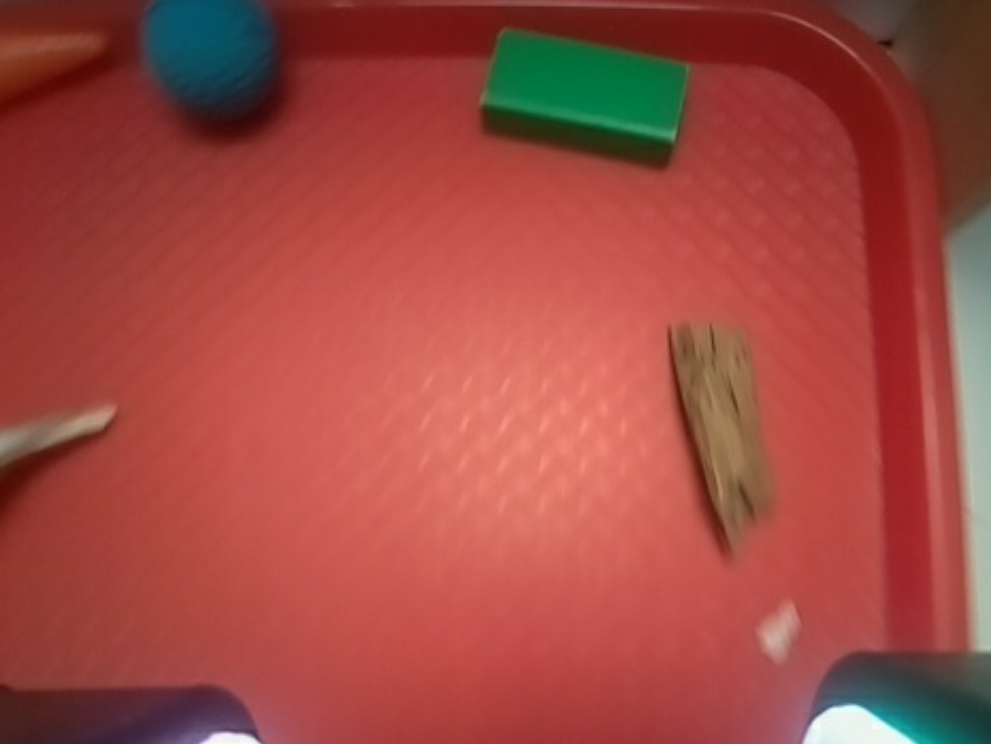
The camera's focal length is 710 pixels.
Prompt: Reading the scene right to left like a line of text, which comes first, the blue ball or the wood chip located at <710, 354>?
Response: the wood chip

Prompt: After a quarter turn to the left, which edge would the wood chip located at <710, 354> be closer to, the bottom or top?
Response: top

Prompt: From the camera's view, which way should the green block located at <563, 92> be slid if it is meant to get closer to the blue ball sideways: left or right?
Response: left

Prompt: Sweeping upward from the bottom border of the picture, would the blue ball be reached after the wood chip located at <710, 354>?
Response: yes

